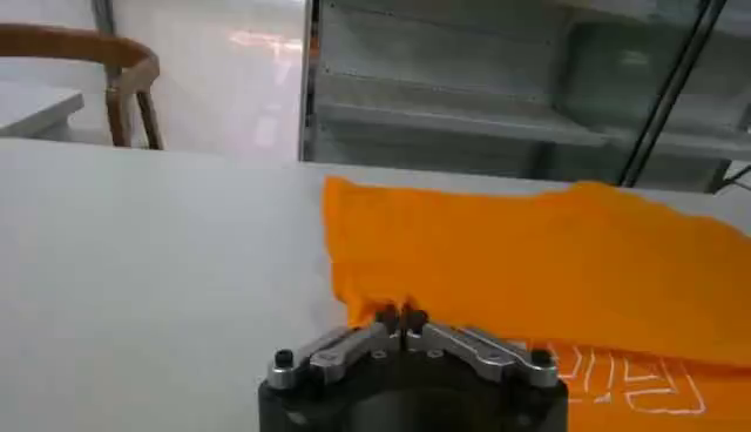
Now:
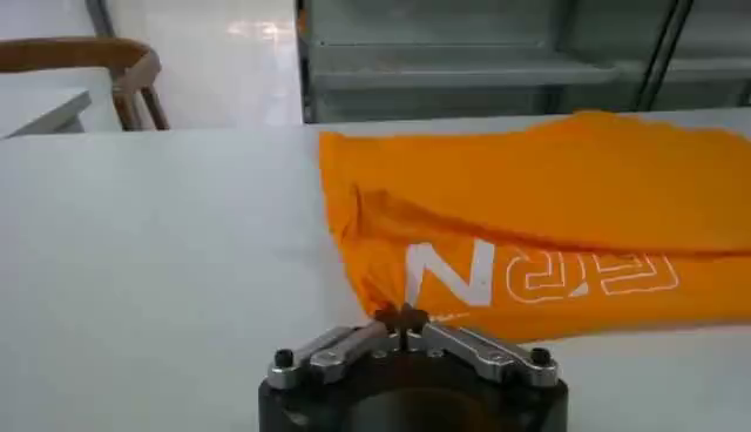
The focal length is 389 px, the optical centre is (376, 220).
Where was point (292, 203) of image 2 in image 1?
[293, 254]
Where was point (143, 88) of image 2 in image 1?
[139, 92]
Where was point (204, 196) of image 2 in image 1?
[198, 235]
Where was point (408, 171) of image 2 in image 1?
[415, 230]
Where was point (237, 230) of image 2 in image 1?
[232, 282]
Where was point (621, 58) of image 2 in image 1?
[614, 125]
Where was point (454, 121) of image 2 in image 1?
[460, 176]
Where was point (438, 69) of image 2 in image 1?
[439, 113]
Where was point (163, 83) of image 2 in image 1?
[160, 87]
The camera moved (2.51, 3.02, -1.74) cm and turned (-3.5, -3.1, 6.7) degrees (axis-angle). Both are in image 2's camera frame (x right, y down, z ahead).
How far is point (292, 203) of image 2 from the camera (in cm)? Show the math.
Match in image 1: (293, 254)
Lens distortion: small
With the camera's turn undone = (293, 254) rotated by (3.5, 3.1, -6.7) degrees = (318, 238)
Disparity in y = 238 − 203 = 35 px
Pixels from centre = 238 − 220 = 18 px
Depth = (focal length × move down − pixels from centre × move ahead) ÷ disparity = (389 × 3.02 − 18 × (-1.74)) ÷ 35 = (1174.78 − (-31.32)) ÷ 35 = 1206.1 ÷ 35 = 34.5 cm
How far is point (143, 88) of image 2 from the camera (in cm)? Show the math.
Match in image 1: (139, 92)
Lens distortion: small
With the camera's turn undone = (139, 92) rotated by (3.5, 3.1, -6.7) degrees = (148, 97)
Disparity in y = 97 − 88 = 9 px, too small to triangulate
Depth by eye ≈ 110.9 cm
